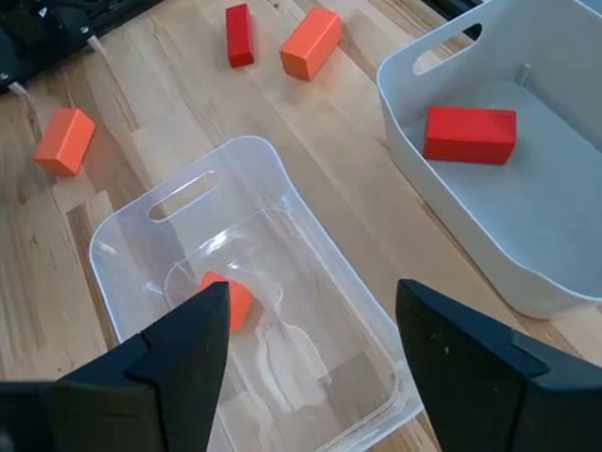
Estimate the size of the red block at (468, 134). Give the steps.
Actual size ≈ 6.0 cm
Endpoints: (425, 133), (515, 137)
Apparent size = √((515 − 425)² + (137 − 133)²) = 90 px
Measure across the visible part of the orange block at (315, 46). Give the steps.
Actual size ≈ 3.8 cm
Endpoints: (295, 31), (328, 56)
Apparent size = √((328 − 295)² + (56 − 31)²) = 41 px
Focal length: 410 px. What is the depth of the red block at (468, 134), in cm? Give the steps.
Depth = focal length × actual size ÷ apparent size = 410 × 6.0 ÷ 90 = 27.3 cm
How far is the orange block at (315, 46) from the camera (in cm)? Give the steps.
Depth = focal length × actual size ÷ apparent size = 410 × 3.8 ÷ 41 = 38.0 cm
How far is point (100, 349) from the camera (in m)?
0.319
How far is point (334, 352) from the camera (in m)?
0.281
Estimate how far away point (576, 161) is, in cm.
29.8
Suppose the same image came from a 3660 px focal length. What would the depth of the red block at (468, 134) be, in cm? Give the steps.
Depth = focal length × actual size ÷ apparent size = 3660 × 6.0 ÷ 90 = 244.0 cm
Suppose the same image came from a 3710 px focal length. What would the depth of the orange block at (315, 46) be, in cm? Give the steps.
Depth = focal length × actual size ÷ apparent size = 3710 × 3.8 ÷ 41 = 343.9 cm
